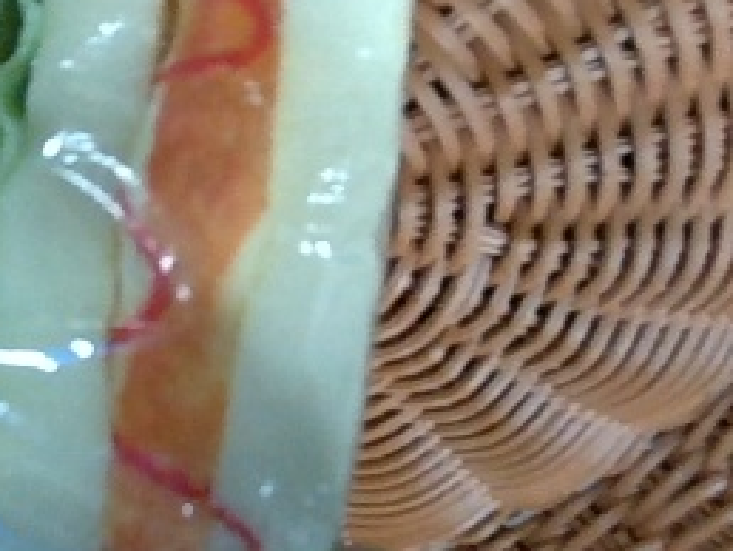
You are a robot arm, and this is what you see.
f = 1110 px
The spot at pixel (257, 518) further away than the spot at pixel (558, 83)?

Nope.

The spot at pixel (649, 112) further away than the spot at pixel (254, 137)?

Yep.

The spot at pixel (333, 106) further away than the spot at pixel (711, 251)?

Nope.

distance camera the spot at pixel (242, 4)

10.2 centimeters.

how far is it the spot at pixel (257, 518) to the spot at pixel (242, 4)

4.7 centimeters.

